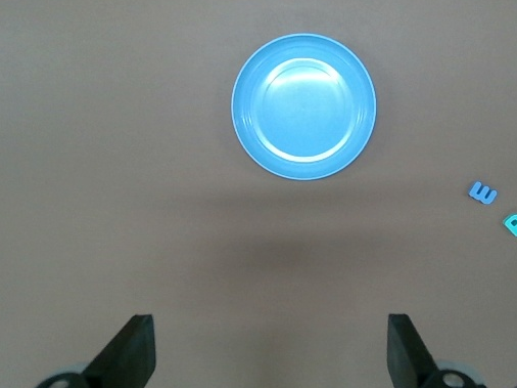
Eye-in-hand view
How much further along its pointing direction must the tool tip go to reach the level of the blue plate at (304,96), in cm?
Roughly 40.0 cm
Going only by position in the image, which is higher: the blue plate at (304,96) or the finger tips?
The blue plate at (304,96)
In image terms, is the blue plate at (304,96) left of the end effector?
Nope
